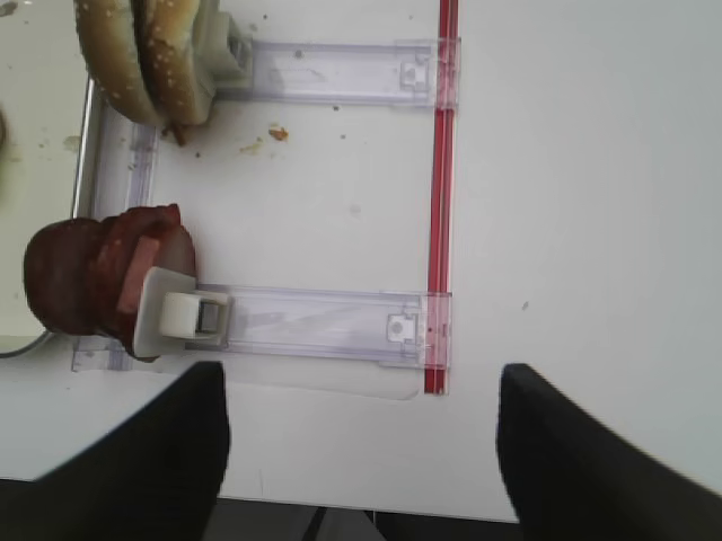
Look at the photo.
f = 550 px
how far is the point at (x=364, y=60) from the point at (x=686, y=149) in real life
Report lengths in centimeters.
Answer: Approx. 17.6 centimeters
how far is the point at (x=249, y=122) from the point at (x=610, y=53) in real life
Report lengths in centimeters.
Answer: Approx. 19.8 centimeters
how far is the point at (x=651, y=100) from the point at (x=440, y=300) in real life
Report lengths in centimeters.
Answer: Approx. 15.4 centimeters
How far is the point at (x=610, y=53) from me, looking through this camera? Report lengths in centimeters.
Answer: Approx. 29.8 centimeters
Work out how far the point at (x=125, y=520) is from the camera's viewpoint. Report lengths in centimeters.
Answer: Approx. 7.3 centimeters
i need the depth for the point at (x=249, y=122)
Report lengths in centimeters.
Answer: Approx. 30.3 centimeters
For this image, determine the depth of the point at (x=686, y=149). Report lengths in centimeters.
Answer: Approx. 28.8 centimeters
